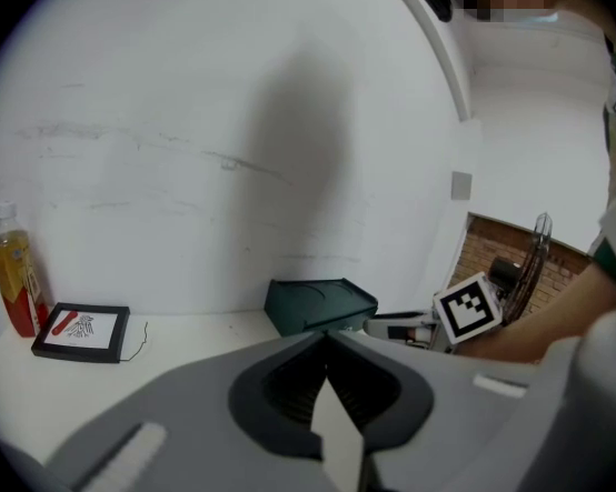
Q1. Depth to the surface at (395, 146), please. I need it in centimetres. Leave out the unit.
A1. 45.8

Q2. checking depth order, the box located at (319, 304) or the surface at (319, 250) nearer the camera?
A2. box located at (319, 304)

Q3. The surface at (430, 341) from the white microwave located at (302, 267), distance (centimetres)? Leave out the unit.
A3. Not found.

